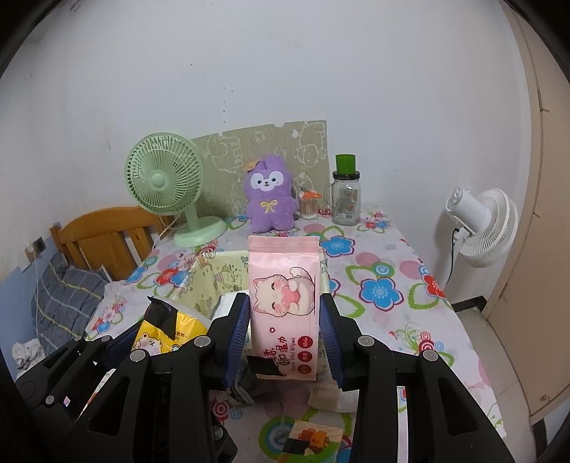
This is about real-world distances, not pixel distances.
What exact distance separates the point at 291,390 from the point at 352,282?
0.23 metres

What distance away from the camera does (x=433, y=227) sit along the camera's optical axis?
28.54 inches

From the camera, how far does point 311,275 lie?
117mm

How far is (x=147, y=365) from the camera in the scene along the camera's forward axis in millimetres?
60

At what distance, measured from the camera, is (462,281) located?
88.7 centimetres

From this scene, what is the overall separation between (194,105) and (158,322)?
0.68 metres

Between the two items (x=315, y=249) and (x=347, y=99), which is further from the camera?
(x=347, y=99)

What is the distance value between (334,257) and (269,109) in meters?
0.46

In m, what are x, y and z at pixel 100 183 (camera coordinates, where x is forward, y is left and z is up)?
(0.662, 0.770, 0.255)

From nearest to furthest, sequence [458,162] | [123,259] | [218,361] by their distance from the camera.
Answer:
[218,361], [458,162], [123,259]

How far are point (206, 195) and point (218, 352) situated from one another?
0.70 metres

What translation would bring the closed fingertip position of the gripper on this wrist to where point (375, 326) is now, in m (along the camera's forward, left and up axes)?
(0.166, -0.139, -0.088)

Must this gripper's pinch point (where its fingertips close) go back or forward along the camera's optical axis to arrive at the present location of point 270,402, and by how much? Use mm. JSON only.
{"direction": "forward", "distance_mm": 76}

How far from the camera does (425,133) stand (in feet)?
1.82

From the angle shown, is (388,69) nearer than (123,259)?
Yes

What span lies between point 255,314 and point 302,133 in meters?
0.61

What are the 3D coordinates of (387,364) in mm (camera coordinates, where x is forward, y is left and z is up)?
(62, -36, -42)

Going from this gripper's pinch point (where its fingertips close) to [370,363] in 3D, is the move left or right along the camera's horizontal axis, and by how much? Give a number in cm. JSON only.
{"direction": "right", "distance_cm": 2.9}

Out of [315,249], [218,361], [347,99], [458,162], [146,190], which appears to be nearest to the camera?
[218,361]

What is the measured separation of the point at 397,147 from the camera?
0.59 meters

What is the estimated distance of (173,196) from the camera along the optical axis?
18.76 inches

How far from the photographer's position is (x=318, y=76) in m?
0.50

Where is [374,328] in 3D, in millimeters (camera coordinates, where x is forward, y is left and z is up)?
(293, -137, -126)

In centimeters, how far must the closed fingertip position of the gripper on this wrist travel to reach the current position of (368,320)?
23.8

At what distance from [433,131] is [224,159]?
71.6cm

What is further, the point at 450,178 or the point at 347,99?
the point at 450,178

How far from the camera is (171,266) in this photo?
50.8cm
